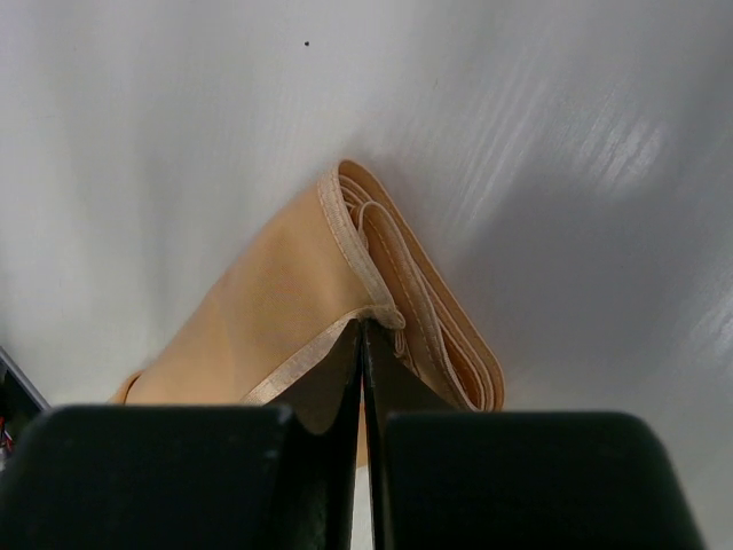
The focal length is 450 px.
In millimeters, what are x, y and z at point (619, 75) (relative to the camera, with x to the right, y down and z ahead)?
(55, -44, 98)

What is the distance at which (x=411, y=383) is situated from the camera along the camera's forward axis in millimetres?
91

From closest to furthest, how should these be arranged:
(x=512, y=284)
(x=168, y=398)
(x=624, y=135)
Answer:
(x=624, y=135) < (x=512, y=284) < (x=168, y=398)

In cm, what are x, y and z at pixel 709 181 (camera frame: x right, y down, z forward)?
(7.2, -2.0, 9.4)

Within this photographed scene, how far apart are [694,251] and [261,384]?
15.7 cm

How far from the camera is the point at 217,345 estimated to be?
0.667 ft

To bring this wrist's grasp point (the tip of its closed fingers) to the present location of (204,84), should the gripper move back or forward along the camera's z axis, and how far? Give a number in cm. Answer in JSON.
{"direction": "forward", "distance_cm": 2.1}

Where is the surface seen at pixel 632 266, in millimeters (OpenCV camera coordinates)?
(63, -2, 106)

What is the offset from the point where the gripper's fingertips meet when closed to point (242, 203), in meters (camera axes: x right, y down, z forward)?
(-0.047, -0.046, 0.027)

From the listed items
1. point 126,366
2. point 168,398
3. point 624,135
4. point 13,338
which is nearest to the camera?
point 624,135

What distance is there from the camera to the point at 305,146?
0.151m

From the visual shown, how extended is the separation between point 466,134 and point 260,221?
0.288 ft

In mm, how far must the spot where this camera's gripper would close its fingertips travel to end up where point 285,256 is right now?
39

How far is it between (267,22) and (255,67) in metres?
0.015

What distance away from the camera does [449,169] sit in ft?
0.411

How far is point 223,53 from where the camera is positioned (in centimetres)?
16.0

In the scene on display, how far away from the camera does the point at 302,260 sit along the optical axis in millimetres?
158

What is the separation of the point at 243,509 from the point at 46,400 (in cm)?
44.4

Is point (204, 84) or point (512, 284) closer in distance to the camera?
point (512, 284)

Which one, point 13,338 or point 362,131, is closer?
point 362,131

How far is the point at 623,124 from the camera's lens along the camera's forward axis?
0.328 ft

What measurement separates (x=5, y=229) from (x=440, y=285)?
34.4 centimetres

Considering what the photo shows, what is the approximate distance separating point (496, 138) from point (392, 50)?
0.039 meters

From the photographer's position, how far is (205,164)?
0.595ft

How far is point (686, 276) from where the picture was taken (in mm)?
101

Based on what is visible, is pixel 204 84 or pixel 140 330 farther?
pixel 140 330

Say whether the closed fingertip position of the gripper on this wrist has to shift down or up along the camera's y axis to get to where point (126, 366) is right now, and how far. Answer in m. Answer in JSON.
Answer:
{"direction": "down", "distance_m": 0.038}
